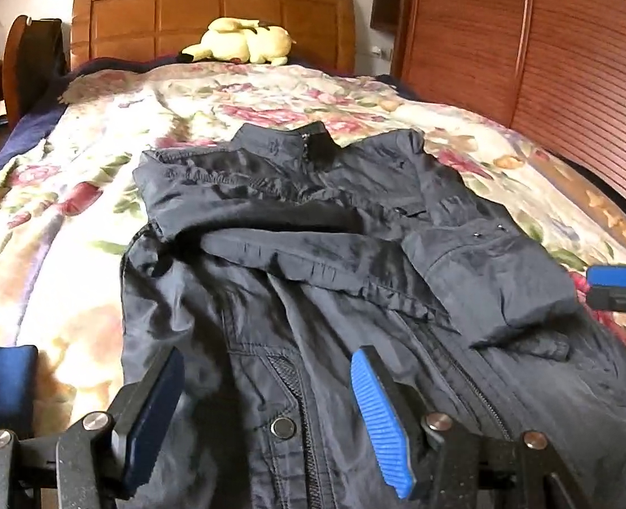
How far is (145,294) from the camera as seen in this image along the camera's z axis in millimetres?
230

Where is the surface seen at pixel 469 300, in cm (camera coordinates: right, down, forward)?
(12.9, 3.6, 26.6)

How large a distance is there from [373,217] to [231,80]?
3.317ft

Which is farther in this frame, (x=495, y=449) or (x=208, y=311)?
(x=208, y=311)

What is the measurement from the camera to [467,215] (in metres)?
0.375

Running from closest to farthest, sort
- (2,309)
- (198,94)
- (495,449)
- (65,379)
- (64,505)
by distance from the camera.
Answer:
(64,505), (495,449), (65,379), (2,309), (198,94)

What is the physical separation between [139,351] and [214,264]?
10.6cm

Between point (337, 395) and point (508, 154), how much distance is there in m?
0.803

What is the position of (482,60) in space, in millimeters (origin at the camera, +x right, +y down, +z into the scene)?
(675, -736, 1079)

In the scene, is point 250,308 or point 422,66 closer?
point 250,308

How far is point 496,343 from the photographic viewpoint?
9.66 inches

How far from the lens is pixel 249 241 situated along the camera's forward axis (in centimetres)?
28.3

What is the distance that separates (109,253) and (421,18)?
1640mm

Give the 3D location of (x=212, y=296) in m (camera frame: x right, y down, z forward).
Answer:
(-0.069, 0.029, 0.232)

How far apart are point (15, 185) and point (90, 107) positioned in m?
0.528

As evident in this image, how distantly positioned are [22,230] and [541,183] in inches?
36.67

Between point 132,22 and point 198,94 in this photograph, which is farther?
point 132,22

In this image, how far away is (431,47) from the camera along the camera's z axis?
1303 millimetres

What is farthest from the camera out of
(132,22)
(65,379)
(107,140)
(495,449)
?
(132,22)

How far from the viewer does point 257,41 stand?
4.081 feet

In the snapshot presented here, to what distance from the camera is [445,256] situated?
11.72 inches

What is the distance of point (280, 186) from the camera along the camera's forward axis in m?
0.376

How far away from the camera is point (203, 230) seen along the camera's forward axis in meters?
0.285
